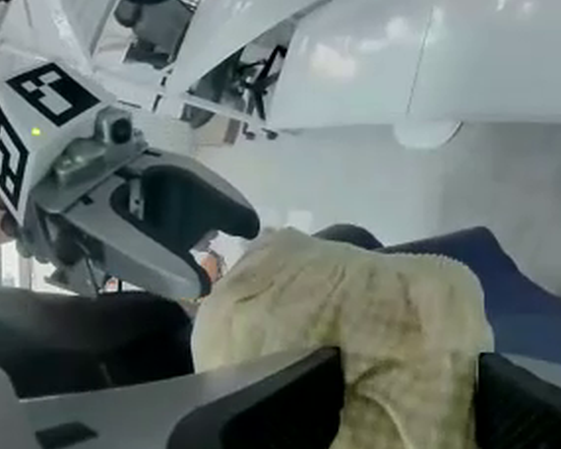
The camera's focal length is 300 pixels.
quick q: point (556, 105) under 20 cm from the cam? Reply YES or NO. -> NO
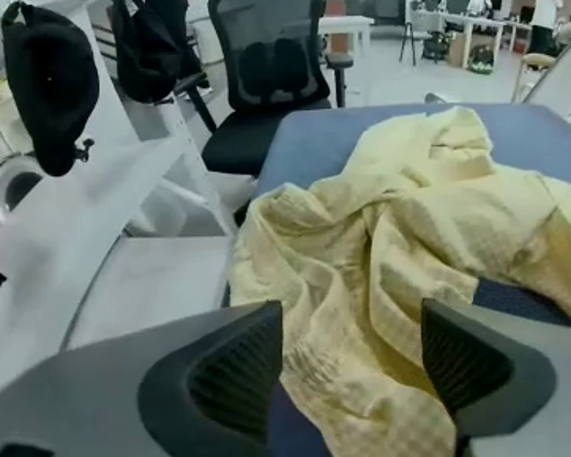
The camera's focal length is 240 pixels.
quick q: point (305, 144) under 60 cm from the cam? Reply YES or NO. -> YES
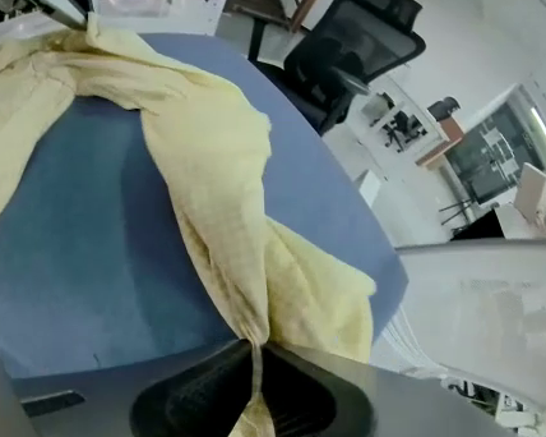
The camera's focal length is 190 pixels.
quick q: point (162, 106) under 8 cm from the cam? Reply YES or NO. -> NO
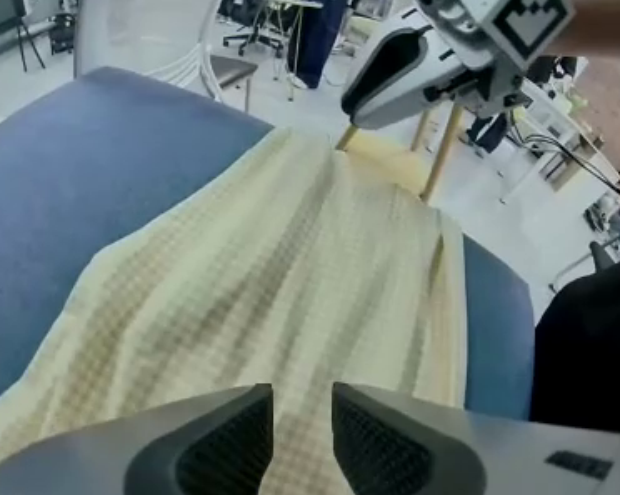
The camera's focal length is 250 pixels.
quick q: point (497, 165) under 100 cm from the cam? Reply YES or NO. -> NO
